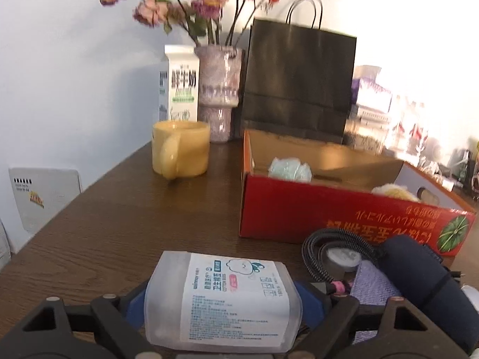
Query: To get the black paper bag located at column 300, row 69 over to the cardboard box located at column 279, row 209, would it have to move closer to the camera or farther from the camera?
Result: closer
Query: In the picture, does the path from the yellow mug to the black paper bag located at column 300, row 69 go down or up?
Result: up
Query: Which way, closer to the camera or farther from it, must the cardboard box located at column 279, row 209 be carried to arrive at the milk carton located at column 179, row 66?
Result: farther
Query: Estimate the width of the yellow mug: is it above 200 millimeters? Return a boolean.
Result: False
